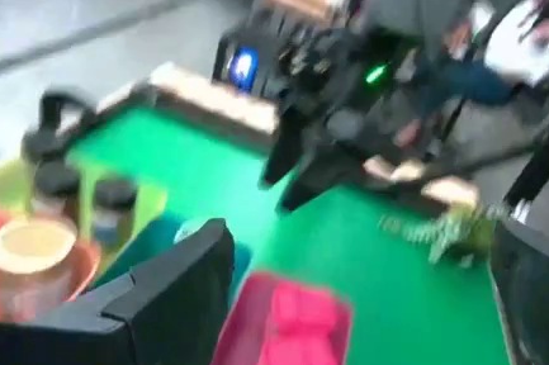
> How far is the jar seen at (114, 190) from the end effector fingertips?
[A] 20.0 centimeters
[B] 40.4 centimeters
[C] 164.8 centimeters
[D] 81.6 centimeters
B
